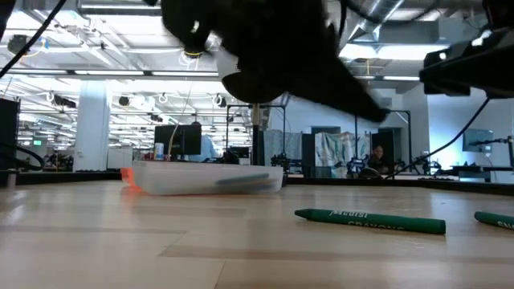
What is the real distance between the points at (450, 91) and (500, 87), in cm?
4.9
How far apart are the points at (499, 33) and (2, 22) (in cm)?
61.1
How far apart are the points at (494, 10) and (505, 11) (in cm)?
1.1
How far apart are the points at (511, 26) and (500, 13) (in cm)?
1.7
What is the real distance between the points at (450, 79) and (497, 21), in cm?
10.8
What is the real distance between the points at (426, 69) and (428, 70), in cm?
0.3
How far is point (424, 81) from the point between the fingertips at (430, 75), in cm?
1.2
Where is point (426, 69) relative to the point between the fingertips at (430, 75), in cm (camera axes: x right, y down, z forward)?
0.1, -0.8, 0.9
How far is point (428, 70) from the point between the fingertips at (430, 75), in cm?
1.3
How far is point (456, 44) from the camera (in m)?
0.29
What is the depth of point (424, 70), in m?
0.26
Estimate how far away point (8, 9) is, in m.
0.35
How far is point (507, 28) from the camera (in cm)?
27.0
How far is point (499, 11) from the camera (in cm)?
26.8
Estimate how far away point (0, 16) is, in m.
0.35
